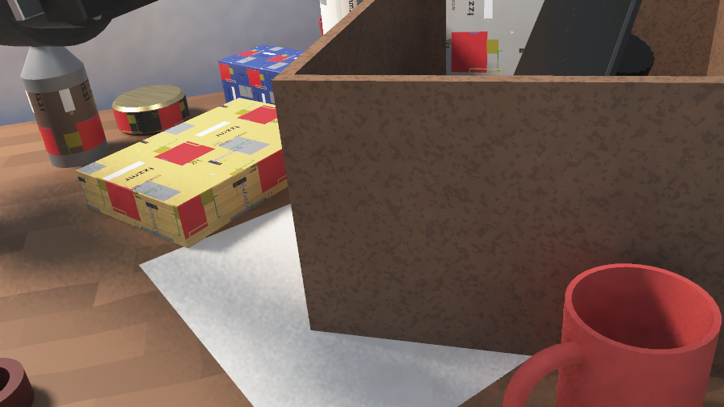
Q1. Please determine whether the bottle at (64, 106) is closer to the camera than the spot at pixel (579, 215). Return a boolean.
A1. false

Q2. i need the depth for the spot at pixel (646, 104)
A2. Somewhere near 300 millimeters.

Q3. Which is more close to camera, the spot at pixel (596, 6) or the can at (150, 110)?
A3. The nearer one is the spot at pixel (596, 6).

